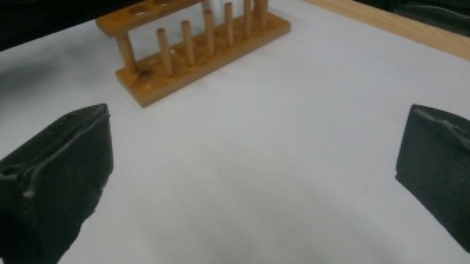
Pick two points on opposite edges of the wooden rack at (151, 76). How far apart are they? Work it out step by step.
Actual size ≈ 19.9 cm
Opposite edges: (124, 60), (268, 6)
Size in the image = √((268 - 124)² + (60 - 6)²) = 154 px
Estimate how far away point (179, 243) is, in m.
0.220
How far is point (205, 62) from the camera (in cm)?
36.4
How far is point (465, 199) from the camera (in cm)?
7.0
